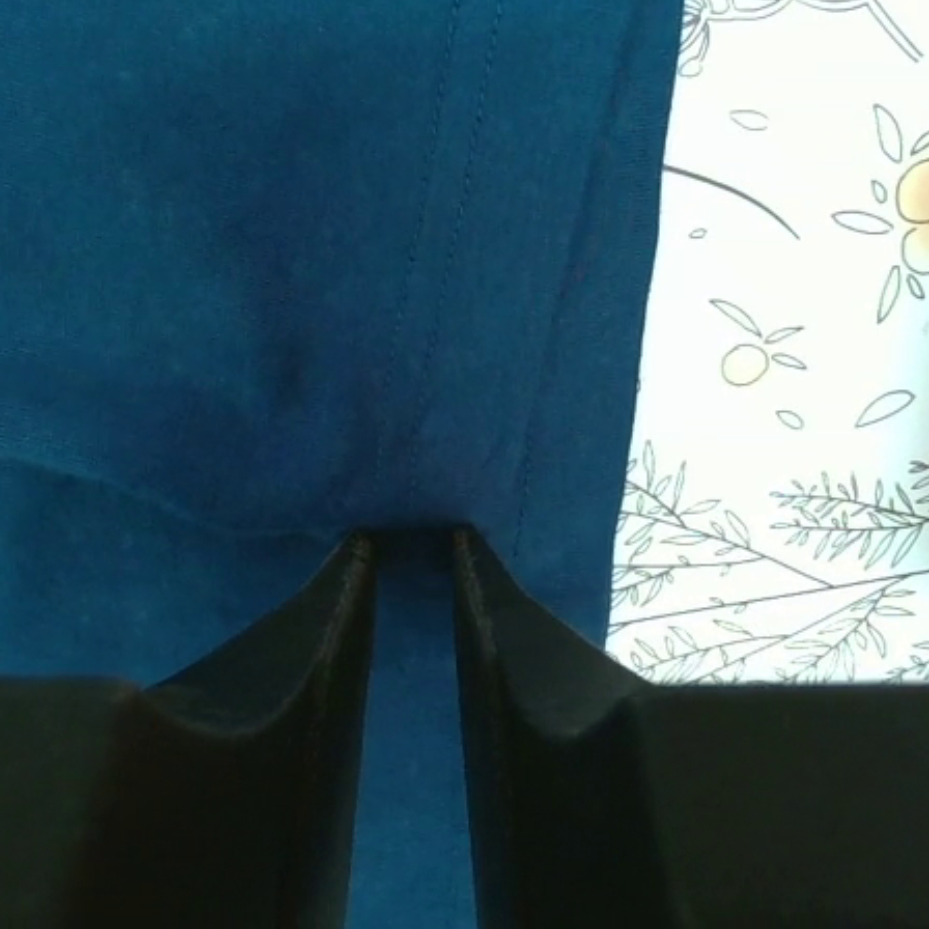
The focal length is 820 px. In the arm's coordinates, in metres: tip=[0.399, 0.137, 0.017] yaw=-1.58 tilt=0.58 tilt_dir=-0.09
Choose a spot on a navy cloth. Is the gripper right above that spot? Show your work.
Navy cloth: at (185, 256)
Going straight down, the gripper lands at: (411, 537)
Error right in the picture ≈ -0.036 m
Error up in the picture ≈ 0.052 m
Picture right, in the arm's axes = (cos(yaw), sin(yaw)) = (cos(-1.58), sin(-1.58)) = (-0.009, -1.000)
Picture up, in the arm's axes = (-sin(yaw), cos(yaw)) = (1.000, -0.009)
Move = error right · picture right + error up · picture up = -0.036 · (-0.009, -1.000) + 0.052 · (1.000, -0.009) = (0.052, 0.036) m
New position = tip + move = (0.399, 0.137) + (0.052, 0.036) = (0.451, 0.173) m
Length of the move = √(0.052² + 0.036²) = 0.063 m
Lined up (within 0.02 m)? 0.063 ≥ 0.02, so no
